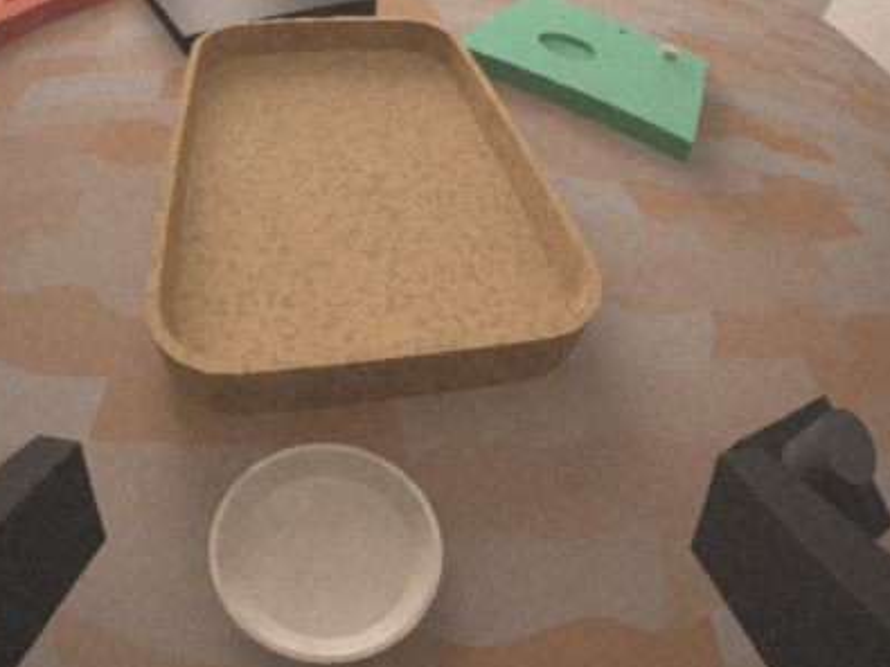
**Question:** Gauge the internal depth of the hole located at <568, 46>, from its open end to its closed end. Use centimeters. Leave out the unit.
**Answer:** 0.7

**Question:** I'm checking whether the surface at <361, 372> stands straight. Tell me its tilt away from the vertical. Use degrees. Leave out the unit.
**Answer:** 1

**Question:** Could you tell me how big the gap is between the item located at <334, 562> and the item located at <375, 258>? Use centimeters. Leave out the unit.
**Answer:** 1.8

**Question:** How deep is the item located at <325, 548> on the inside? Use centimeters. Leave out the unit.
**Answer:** 0.9

